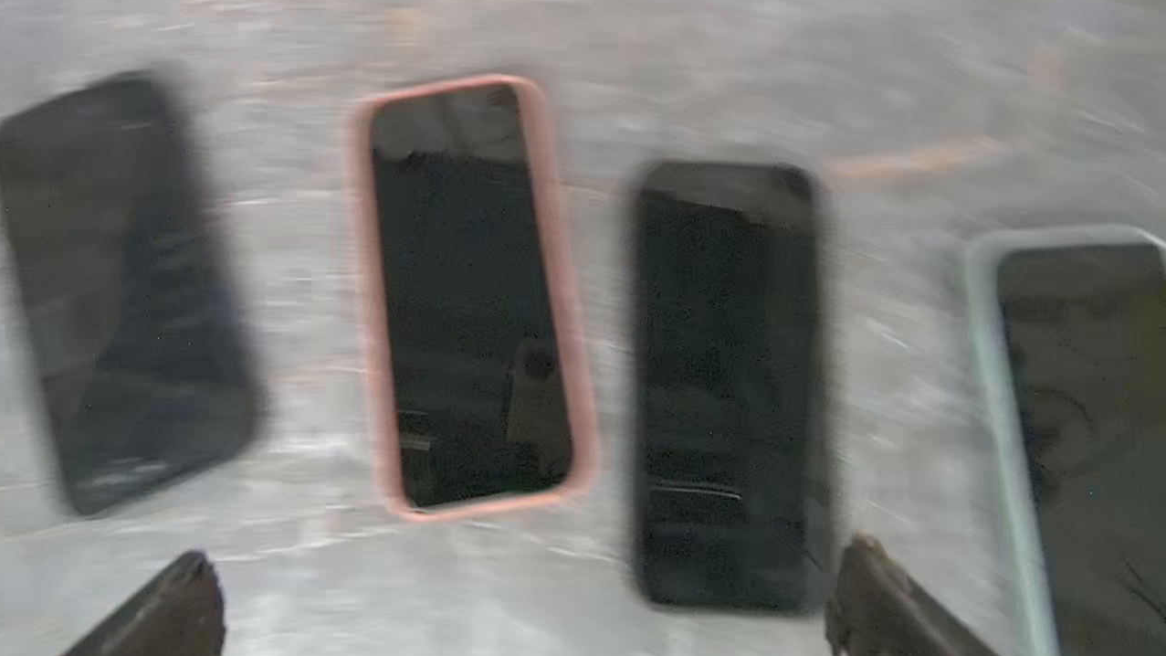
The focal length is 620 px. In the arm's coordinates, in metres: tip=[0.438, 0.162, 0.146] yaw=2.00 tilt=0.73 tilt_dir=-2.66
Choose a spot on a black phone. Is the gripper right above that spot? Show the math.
Black phone: at (1150, 591)
Going straight down, the gripper lands at: (532, 487)
Offset right in the image ≈ 0.206 m
Offset up in the image ≈ -0.032 m
Image right, in the arm's axes = (cos(yaw), sin(yaw)) = (cos(2.00), sin(2.00)) = (-0.416, 0.909)
Image up, in the arm's axes = (-sin(yaw), cos(yaw)) = (-0.909, -0.416)
Move = offset right * image right + offset up * image up = 0.206 * (-0.416, 0.909) + (-0.032) * (-0.909, -0.416) = (-0.057, 0.201) m
Target = tip + move = (0.438, 0.162) + (-0.057, 0.201) = (0.381, 0.363) m
Distance to move = sqrt((-0.057)^2 + 0.201^2) = 0.209 m
Lined up (within 0.02 m)? 0.209 >= 0.02, so no
